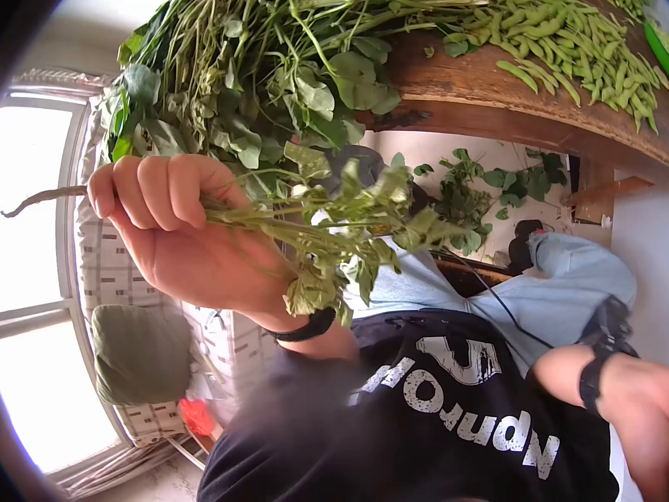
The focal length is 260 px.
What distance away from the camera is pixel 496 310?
0.411m

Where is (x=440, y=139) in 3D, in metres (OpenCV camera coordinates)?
(0.429, -0.465, 0.929)

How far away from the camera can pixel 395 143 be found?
1.018 m

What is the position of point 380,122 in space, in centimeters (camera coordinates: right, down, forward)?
(6.9, -20.3, 36.6)

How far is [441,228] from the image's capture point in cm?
22.2

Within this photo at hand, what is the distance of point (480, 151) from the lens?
868mm

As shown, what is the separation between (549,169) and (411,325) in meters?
0.970

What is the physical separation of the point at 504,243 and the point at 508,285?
0.540m

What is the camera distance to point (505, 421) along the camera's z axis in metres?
0.156

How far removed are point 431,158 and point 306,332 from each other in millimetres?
950

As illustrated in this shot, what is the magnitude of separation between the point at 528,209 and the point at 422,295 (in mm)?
789

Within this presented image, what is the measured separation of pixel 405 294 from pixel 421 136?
2.653 ft

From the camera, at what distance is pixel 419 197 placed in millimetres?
987

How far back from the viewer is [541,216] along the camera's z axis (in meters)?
0.791

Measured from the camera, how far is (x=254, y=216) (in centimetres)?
12.9

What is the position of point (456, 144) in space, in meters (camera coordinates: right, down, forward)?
(0.487, -0.441, 0.900)

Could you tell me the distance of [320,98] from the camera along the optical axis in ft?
0.699
